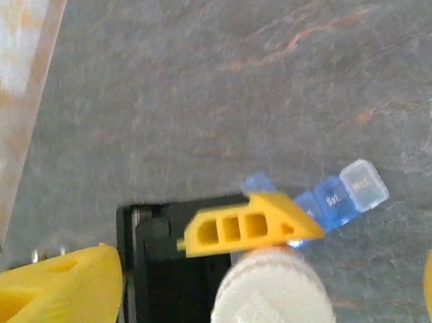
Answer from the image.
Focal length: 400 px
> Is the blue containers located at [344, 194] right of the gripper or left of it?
Right.
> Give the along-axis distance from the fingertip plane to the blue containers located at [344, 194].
21.3 cm.
